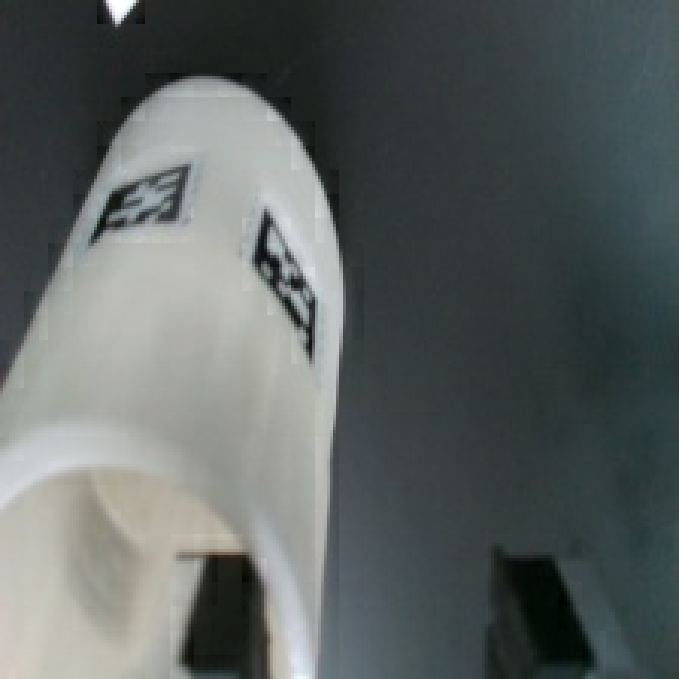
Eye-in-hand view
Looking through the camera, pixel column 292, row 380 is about 10 cm away.
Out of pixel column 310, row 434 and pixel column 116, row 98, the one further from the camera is pixel column 116, row 98.
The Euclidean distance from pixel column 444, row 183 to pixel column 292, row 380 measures 9 cm.
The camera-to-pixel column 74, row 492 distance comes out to 13 cm.
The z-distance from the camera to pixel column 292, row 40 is 15 cm.
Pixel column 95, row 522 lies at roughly 14 cm from the camera.
